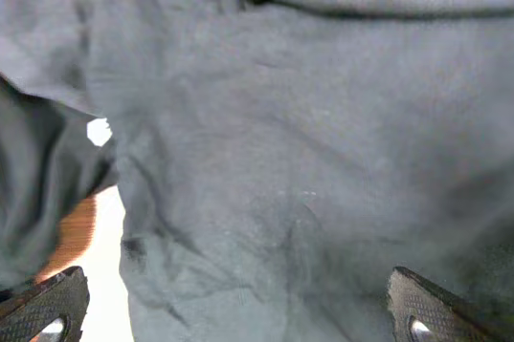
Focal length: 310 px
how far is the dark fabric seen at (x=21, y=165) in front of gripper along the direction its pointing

117 mm from the fingertips.

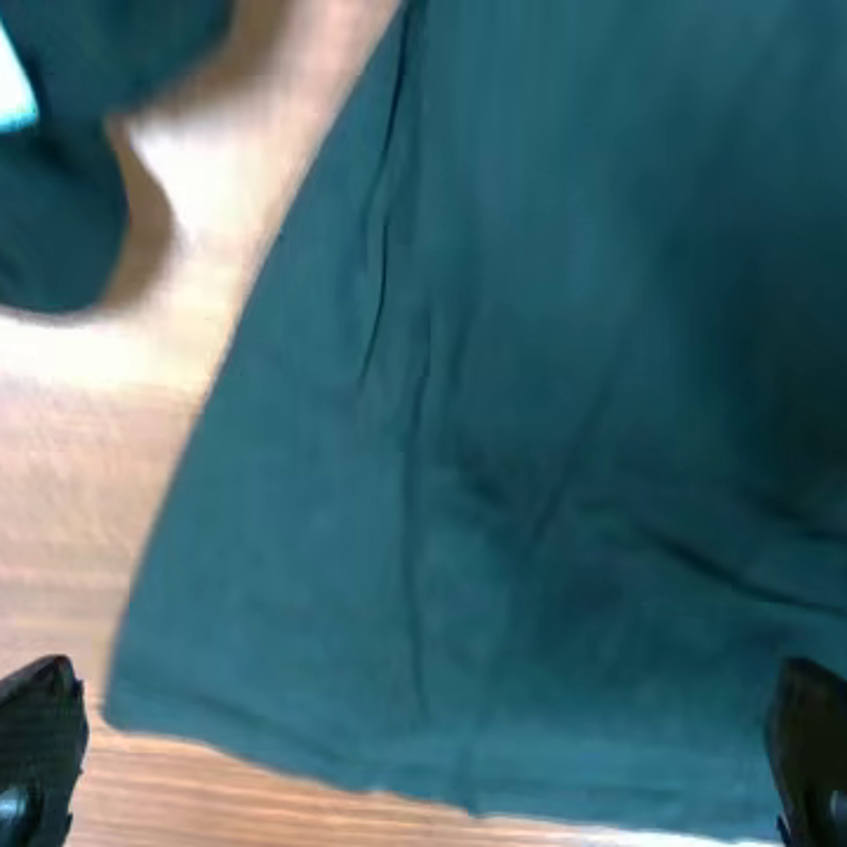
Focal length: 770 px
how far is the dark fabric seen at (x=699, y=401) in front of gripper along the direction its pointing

179 mm from the fingertips.

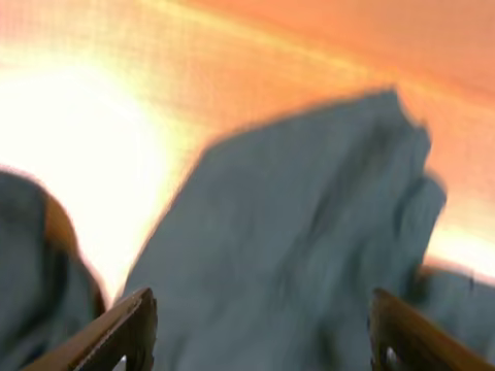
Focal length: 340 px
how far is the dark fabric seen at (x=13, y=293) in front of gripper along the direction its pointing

87 mm from the fingertips.

